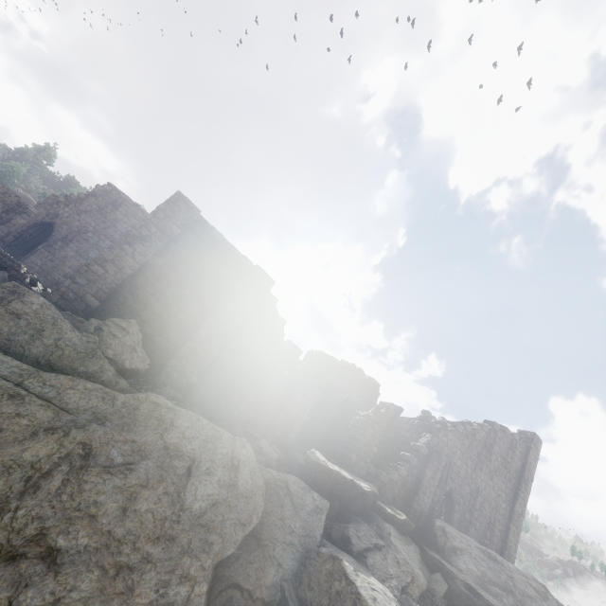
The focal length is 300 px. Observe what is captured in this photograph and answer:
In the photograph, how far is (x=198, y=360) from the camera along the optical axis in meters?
12.7

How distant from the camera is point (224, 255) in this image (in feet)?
47.0

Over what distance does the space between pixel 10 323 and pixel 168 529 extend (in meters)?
7.05

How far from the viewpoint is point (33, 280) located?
41.4ft

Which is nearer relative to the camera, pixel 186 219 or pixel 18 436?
pixel 18 436

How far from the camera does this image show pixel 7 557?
547 centimetres

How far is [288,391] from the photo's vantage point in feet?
49.5

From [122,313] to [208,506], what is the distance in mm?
8008

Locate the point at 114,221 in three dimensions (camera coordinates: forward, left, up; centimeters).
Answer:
(2648, 1651, 716)

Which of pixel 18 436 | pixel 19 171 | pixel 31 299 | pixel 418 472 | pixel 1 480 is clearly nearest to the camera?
pixel 1 480

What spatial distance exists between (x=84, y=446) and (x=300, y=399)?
9267 mm

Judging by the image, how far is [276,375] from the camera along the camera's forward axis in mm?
14656

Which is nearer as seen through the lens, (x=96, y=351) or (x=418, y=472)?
(x=96, y=351)

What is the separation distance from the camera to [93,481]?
661 centimetres

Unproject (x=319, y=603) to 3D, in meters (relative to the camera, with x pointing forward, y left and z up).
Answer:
(7.38, -0.40, -7.32)

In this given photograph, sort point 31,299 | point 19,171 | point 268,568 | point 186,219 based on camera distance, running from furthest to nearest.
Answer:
point 19,171, point 186,219, point 31,299, point 268,568

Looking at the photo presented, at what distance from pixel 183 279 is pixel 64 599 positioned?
33.0ft

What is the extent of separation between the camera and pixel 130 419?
7.93 meters

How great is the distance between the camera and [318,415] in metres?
20.6

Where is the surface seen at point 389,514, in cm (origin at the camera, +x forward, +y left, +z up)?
(1343, -384, -938)

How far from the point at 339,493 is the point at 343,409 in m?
10.5

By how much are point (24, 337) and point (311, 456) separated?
971 centimetres

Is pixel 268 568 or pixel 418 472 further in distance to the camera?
pixel 418 472
